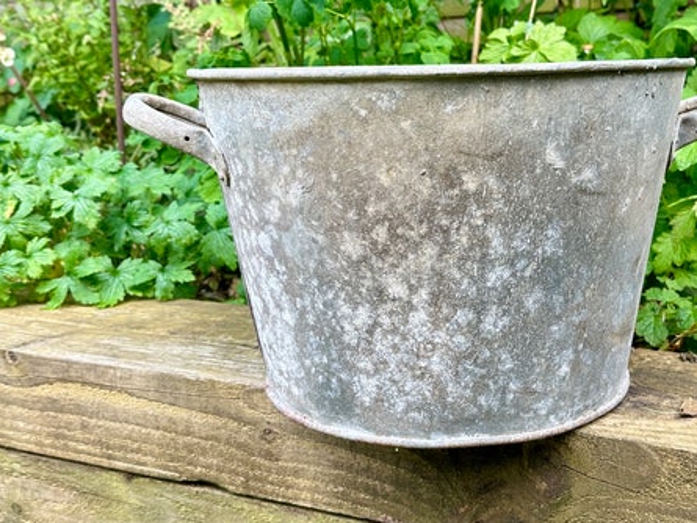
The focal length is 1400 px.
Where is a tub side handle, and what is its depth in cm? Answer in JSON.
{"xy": [176, 127], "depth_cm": 116.1}
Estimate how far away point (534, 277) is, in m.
1.068
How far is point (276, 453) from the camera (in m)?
1.254
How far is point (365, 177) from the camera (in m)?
1.052
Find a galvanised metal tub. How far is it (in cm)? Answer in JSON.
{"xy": [440, 234], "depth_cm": 105.1}
